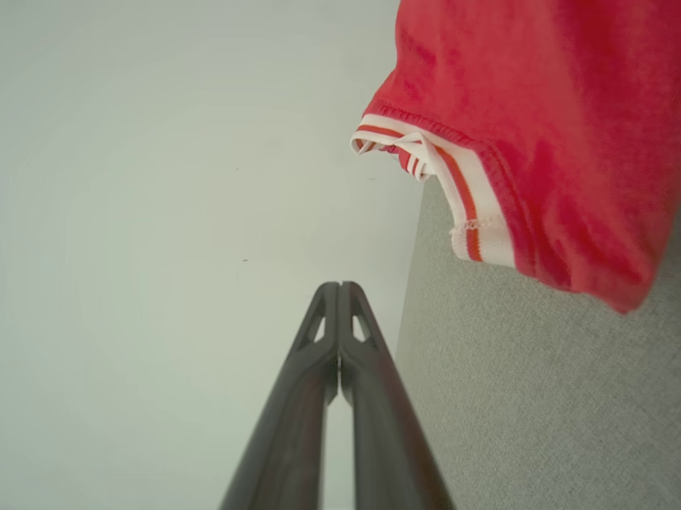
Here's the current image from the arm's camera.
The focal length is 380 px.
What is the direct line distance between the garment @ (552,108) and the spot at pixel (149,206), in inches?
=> 20.9in
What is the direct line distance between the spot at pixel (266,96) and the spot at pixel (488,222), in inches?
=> 17.6in
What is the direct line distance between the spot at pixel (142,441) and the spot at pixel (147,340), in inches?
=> 9.0in
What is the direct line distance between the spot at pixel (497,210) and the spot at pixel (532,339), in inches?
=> 5.3in
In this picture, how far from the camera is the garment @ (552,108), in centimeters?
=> 9.2cm
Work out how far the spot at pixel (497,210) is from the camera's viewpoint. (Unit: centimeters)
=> 10.1cm
